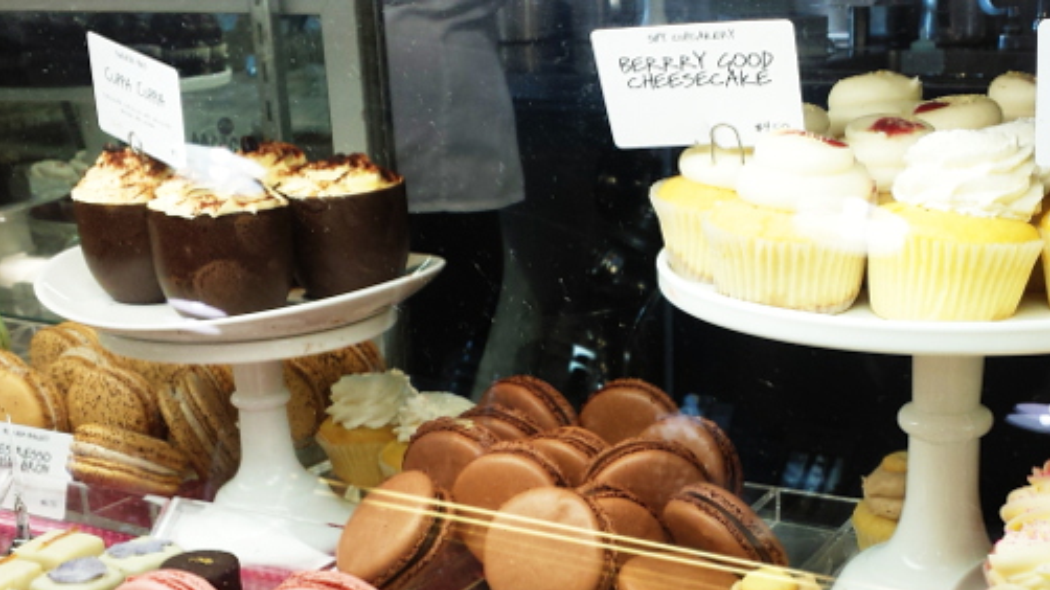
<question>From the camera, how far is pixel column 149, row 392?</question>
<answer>Roughly 124.0 centimetres</answer>
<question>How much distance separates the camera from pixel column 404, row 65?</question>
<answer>Roughly 120.9 centimetres</answer>
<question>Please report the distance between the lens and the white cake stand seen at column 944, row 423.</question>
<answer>Roughly 97.2 centimetres</answer>
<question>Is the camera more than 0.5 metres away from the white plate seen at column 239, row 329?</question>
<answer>Yes</answer>
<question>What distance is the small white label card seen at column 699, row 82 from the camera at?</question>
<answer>Roughly 94.6 centimetres</answer>
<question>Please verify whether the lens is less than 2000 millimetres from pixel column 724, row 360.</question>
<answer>Yes</answer>
